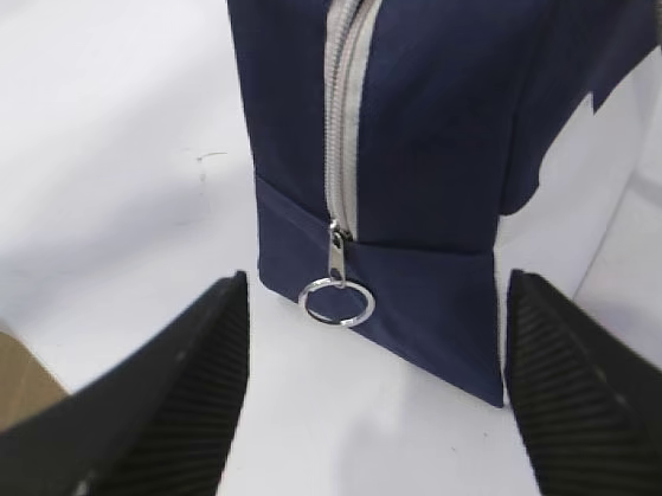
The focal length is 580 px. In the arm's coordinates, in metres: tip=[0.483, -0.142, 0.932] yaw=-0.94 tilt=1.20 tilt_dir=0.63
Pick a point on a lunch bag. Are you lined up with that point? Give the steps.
Lunch bag: at (438, 105)
Going straight down, the gripper lands: below the image
Error right in the image ~ 0.019 m
Error up in the image ~ 0.067 m
Image right, in the arm's axes = (cos(yaw), sin(yaw)) = (cos(-0.94), sin(-0.94)) = (0.590, -0.808)
Image up, in the arm's axes = (-sin(yaw), cos(yaw)) = (0.808, 0.590)
Move = error right * image right + error up * image up = 0.019 * (0.590, -0.808) + 0.067 * (0.808, 0.590) = (0.065, 0.024) m
New position = tip + move = (0.483, -0.142) + (0.065, 0.024) = (0.548, -0.118) m
Distance to move = sqrt(0.065**2 + 0.024**2) = 0.069 m
Lined up (within 0.02 m)? 0.069 >= 0.02, so no
